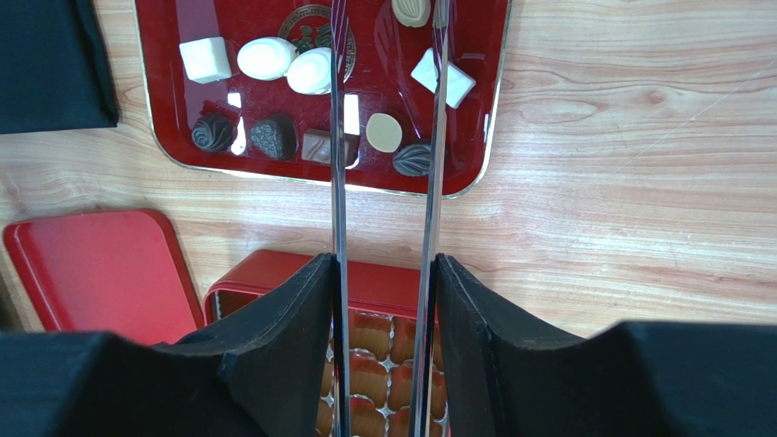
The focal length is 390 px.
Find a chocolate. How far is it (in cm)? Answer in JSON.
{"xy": [383, 133], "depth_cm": 24.9}
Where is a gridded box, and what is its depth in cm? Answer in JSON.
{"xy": [273, 274], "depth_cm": 28.1}
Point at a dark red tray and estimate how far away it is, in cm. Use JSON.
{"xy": [159, 100], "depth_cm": 28.0}
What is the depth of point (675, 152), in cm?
23.4
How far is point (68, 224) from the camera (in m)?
0.357
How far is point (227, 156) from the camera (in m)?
0.294
